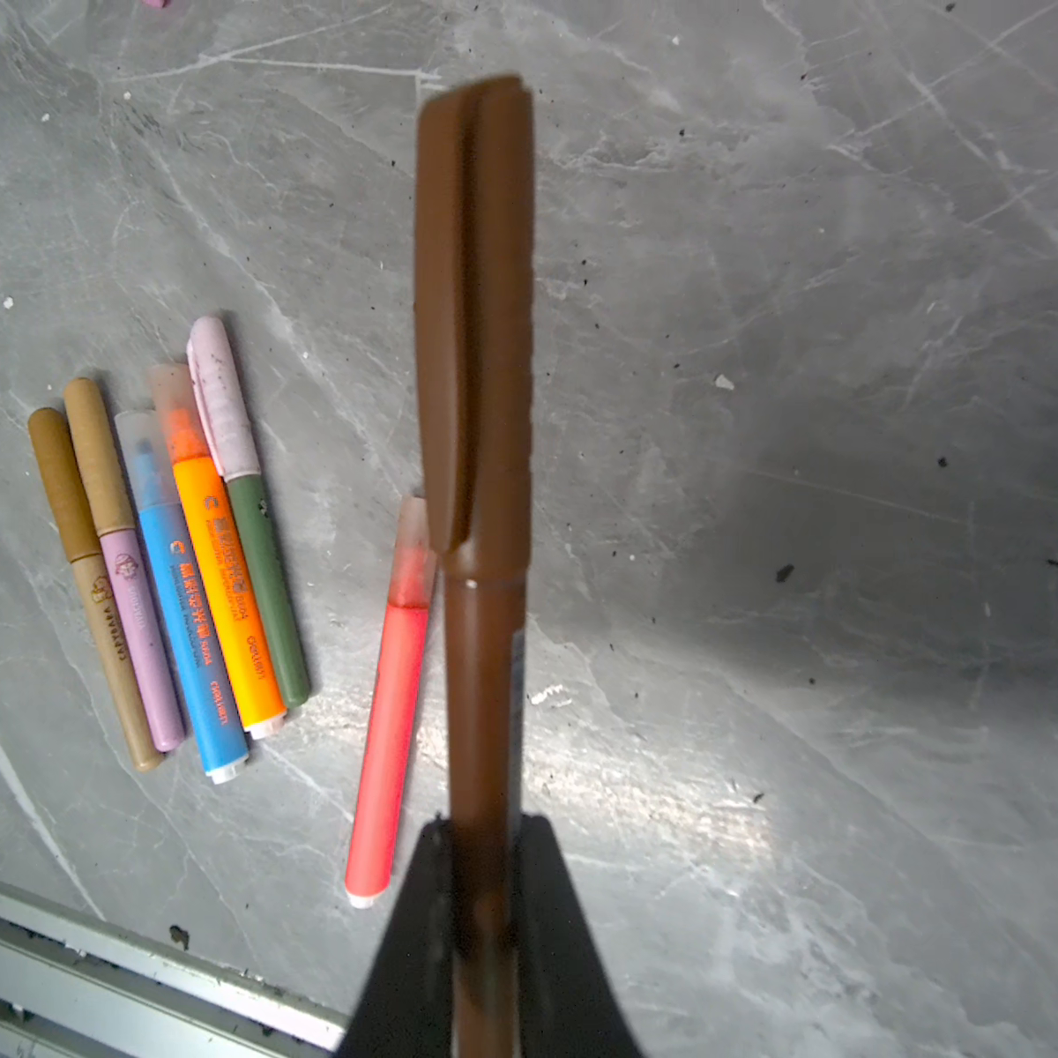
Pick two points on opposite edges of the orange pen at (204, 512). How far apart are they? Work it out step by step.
Physical span ≈ 13.2 cm
Edges: (158, 366), (274, 731)
Apparent span = √((274 - 158)² + (731 - 366)²) = 383 px
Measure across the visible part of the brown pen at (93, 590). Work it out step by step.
Physical span ≈ 13.8 cm
Edges: (42, 408), (144, 771)
Apparent span = √((144 - 42)² + (771 - 408)²) = 377 px
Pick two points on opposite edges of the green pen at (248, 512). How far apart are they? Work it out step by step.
Physical span ≈ 13.7 cm
Edges: (198, 319), (299, 704)
Apparent span = √((299 - 198)² + (704 - 319)²) = 398 px
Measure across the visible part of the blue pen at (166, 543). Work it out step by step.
Physical span ≈ 13.2 cm
Edges: (130, 411), (230, 778)
Apparent span = √((230 - 130)² + (778 - 411)²) = 380 px
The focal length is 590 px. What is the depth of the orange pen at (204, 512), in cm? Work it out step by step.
Depth = focal length × physical span / apparent span = 590 × 13.2 / 383 = 20.3 cm
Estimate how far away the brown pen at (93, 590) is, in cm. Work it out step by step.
Depth = focal length × physical span / apparent span = 590 × 13.8 / 377 = 21.6 cm
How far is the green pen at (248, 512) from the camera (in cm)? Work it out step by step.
Depth = focal length × physical span / apparent span = 590 × 13.7 / 398 = 20.3 cm
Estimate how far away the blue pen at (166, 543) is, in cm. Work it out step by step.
Depth = focal length × physical span / apparent span = 590 × 13.2 / 380 = 20.5 cm
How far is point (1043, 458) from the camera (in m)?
0.177
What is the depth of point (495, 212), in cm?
6.7
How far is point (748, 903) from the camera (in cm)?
19.1
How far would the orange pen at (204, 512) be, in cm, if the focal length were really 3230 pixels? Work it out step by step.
Depth = focal length × physical span / apparent span = 3230 × 13.2 / 383 = 111.3 cm
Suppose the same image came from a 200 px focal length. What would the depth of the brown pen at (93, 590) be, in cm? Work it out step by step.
Depth = focal length × physical span / apparent span = 200 × 13.8 / 377 = 7.3 cm
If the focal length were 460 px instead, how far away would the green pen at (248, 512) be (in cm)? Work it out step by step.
Depth = focal length × physical span / apparent span = 460 × 13.7 / 398 = 15.8 cm
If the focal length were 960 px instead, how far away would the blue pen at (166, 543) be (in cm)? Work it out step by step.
Depth = focal length × physical span / apparent span = 960 × 13.2 / 380 = 33.3 cm
